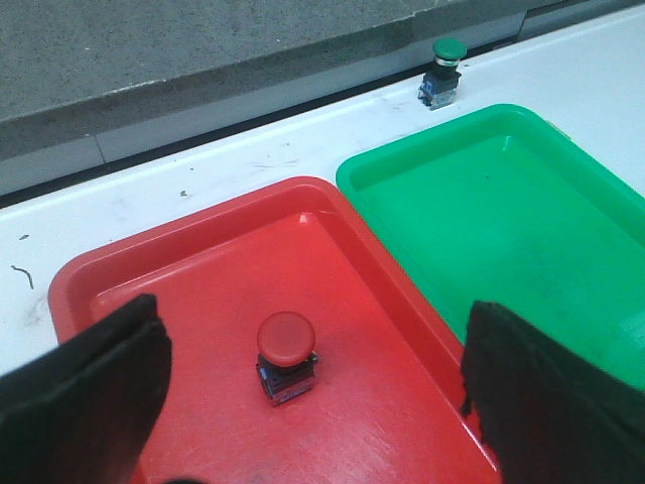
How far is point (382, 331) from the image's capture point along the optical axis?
1.341 feet

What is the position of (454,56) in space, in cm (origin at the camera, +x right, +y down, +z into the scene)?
(14.9, -18.5, 56.7)

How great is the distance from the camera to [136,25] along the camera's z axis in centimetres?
51.7

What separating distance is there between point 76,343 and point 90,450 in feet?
0.06

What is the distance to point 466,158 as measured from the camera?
0.55 metres

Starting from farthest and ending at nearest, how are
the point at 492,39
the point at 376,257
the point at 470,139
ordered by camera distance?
the point at 492,39, the point at 470,139, the point at 376,257

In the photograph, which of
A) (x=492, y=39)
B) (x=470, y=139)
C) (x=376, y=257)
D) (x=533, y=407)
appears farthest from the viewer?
(x=492, y=39)

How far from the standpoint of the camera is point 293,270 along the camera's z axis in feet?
1.46

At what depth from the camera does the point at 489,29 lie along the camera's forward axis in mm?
665

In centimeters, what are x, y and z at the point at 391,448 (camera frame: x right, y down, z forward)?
(4.8, 16.1, 35.1)

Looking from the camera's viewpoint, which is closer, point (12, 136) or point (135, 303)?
point (135, 303)

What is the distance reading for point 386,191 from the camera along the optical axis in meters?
0.51

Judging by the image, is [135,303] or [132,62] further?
[132,62]

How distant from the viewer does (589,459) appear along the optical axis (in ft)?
0.23

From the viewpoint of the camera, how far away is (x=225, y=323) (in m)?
0.41

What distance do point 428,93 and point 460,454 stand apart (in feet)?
1.33

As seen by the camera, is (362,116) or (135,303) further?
(362,116)

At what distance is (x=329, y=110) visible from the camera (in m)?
0.59

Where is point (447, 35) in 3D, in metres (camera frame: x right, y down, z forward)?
(0.156, -0.230, 0.624)

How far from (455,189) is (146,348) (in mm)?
457

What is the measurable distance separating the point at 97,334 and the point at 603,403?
80 mm

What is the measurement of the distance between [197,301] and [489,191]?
12.21 inches
